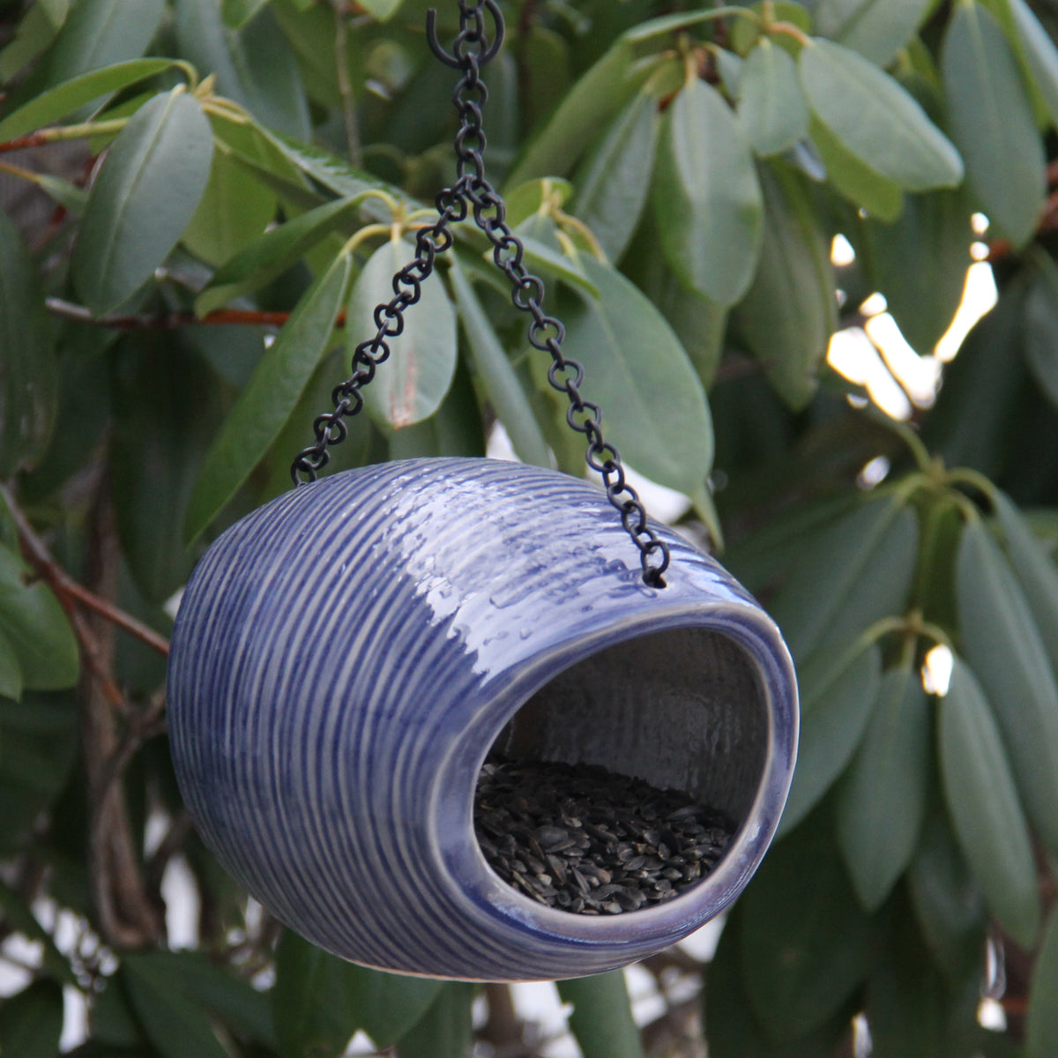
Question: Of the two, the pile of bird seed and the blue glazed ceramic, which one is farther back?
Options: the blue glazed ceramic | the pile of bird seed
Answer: the pile of bird seed

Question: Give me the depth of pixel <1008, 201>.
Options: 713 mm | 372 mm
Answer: 713 mm

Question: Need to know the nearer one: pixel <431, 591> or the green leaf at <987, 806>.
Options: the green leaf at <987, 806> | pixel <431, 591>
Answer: pixel <431, 591>

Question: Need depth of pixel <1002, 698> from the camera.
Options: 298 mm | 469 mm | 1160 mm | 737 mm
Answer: 737 mm

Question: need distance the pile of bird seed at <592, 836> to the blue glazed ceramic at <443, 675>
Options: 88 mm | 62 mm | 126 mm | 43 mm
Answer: 88 mm

